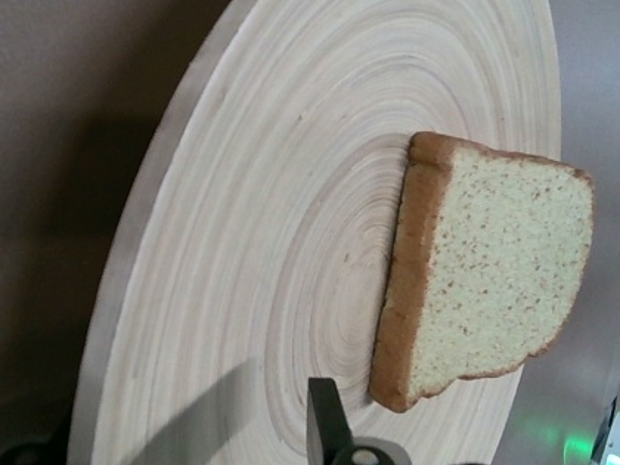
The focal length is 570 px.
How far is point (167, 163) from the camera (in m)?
0.10
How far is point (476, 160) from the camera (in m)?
0.23
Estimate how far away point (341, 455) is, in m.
0.12
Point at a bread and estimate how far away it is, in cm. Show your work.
Pixel: (496, 223)
Edges: (467, 378), (507, 153)
Size in pixels = √((507 − 467)² + (378 − 153)²) = 229 px
Physical size ≈ 10.5 cm
Depth = focal length × physical size / size in pixels = 570 × 10.5 / 229 = 26.1 cm
